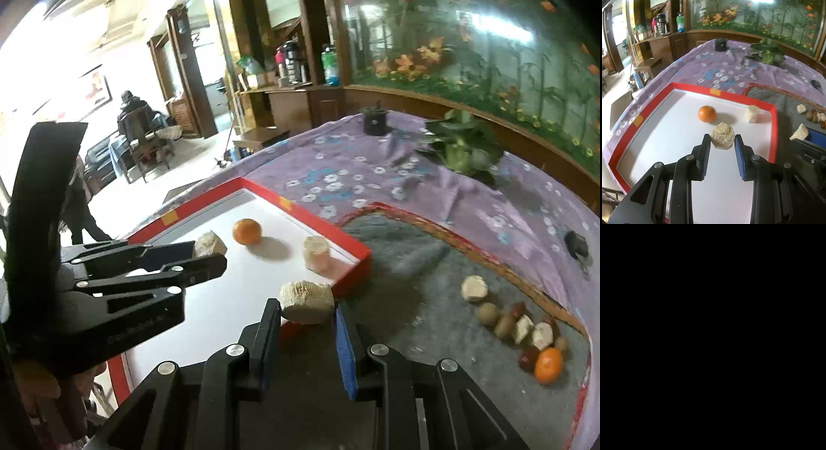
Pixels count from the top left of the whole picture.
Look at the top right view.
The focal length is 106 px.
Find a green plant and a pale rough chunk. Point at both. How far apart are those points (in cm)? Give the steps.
Green plant: at (768, 51), depth ≈ 35.5 cm
Pale rough chunk: at (722, 138), depth ≈ 11.3 cm
Offset in the image plane ≈ 33.5 cm
Depth offset = 35.5 - 11.3 = 24.2 cm
Total distance = √(offset in the image plane² + depth offset²) = √(33.5² + 24.2²) = 41.3 cm
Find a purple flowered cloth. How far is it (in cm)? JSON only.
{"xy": [723, 69], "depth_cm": 34.5}
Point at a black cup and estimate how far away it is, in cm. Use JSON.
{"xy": [721, 44], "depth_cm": 43.1}
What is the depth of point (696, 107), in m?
0.224
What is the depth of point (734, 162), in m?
0.150
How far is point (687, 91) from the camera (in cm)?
25.6
